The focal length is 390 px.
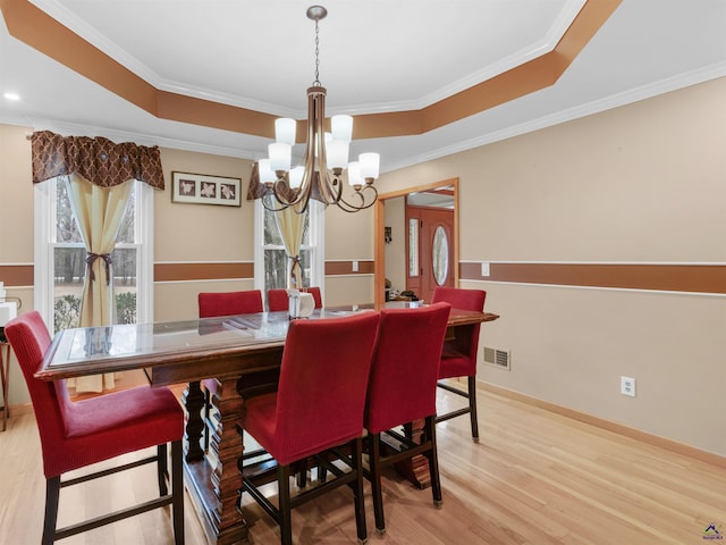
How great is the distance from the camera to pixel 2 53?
2.14 meters

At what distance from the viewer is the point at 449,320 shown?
2.31 meters

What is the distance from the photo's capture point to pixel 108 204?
133 inches

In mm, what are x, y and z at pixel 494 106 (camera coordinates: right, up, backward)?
(999, 1267, -2965)

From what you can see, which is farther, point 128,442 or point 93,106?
point 93,106

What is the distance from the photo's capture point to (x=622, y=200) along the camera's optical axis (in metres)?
2.75

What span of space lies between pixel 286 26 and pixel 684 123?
2572 millimetres

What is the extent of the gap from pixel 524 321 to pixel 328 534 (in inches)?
92.9

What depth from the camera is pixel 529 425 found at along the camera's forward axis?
2912mm

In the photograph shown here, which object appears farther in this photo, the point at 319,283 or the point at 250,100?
the point at 319,283

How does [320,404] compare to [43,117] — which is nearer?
[320,404]

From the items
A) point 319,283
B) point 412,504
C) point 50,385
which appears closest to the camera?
point 50,385

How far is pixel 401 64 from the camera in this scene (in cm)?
285

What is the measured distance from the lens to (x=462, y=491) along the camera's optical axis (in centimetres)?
209

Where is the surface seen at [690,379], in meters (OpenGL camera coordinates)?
(2.07, -0.68, -2.46)

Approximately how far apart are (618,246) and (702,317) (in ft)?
2.14

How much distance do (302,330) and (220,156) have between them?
126 inches

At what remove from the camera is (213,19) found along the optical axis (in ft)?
7.58

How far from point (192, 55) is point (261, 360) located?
224 centimetres

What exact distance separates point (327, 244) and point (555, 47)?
3017mm

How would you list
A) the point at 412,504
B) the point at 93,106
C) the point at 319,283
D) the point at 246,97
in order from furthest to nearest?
the point at 319,283, the point at 246,97, the point at 93,106, the point at 412,504

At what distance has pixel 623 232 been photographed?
275 centimetres

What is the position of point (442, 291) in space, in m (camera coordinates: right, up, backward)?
(0.63, -0.15, -3.08)
